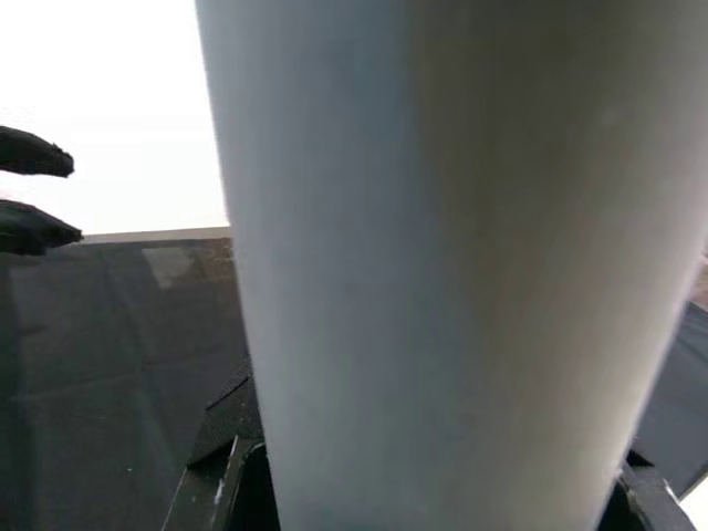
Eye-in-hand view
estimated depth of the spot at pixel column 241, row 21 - 4 cm
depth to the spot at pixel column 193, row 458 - 7 cm
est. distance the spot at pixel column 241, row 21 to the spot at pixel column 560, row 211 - 4 cm
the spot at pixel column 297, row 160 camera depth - 5 cm
